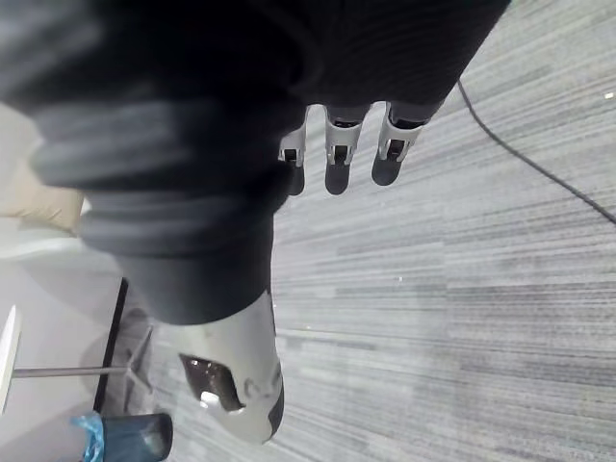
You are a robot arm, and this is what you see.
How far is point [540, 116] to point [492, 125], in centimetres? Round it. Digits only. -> 8
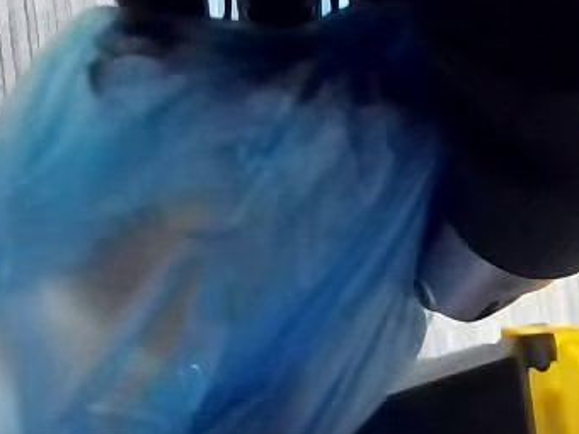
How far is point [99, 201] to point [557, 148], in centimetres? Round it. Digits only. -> 7
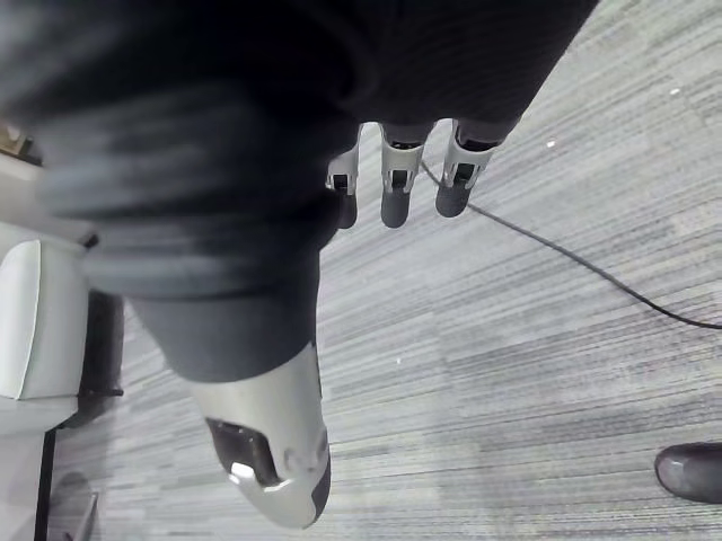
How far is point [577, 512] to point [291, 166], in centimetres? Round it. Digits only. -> 65
